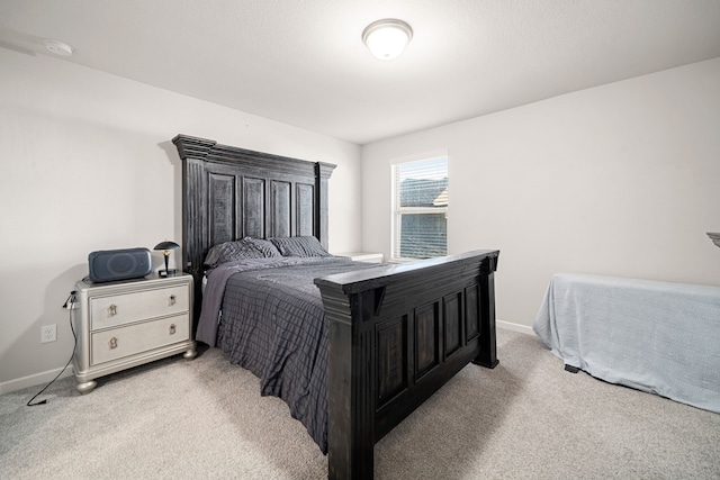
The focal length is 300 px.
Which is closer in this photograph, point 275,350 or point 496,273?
point 275,350

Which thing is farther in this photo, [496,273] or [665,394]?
[496,273]

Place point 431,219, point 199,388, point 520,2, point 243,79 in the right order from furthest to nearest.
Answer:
1. point 431,219
2. point 243,79
3. point 199,388
4. point 520,2

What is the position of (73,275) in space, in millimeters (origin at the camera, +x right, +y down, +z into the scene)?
(-2250, 283, 2322)

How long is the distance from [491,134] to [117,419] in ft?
13.1

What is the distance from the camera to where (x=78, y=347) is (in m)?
2.05

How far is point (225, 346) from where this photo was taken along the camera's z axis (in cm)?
228

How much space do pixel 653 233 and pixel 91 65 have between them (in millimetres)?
4771

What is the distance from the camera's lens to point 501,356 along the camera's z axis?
2.57m

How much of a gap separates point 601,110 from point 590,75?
368mm

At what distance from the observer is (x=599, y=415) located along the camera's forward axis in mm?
1764

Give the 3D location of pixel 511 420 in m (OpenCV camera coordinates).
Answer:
(0.87, 1.04, 1.70)

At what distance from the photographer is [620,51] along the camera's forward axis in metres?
2.14

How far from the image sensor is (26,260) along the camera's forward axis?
2.13m

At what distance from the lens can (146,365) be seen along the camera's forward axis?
2.38 meters

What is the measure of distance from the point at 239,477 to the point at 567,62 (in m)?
3.39

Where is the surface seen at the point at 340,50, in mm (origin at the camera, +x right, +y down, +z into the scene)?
(-141, -1366, 2123)

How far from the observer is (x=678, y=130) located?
2.36m

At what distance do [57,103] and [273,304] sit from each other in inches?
90.5

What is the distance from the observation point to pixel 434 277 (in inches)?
67.5

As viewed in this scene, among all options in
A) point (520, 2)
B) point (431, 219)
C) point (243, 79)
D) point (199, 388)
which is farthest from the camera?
point (431, 219)

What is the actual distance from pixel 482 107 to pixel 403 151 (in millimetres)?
1235
